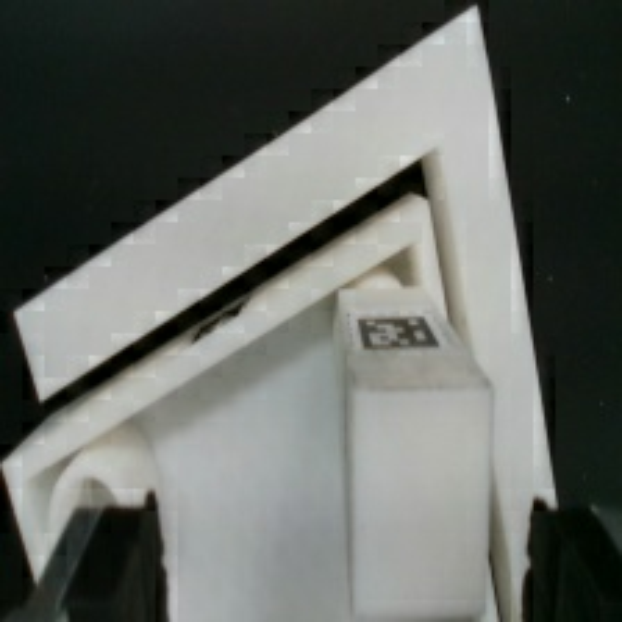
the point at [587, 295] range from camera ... 7.0 inches
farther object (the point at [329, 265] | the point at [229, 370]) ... the point at [229, 370]
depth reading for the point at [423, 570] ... 3.8 inches
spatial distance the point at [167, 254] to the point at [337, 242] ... 2.2 inches
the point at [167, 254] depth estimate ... 5.8 inches
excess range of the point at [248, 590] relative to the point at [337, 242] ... 1.6 inches
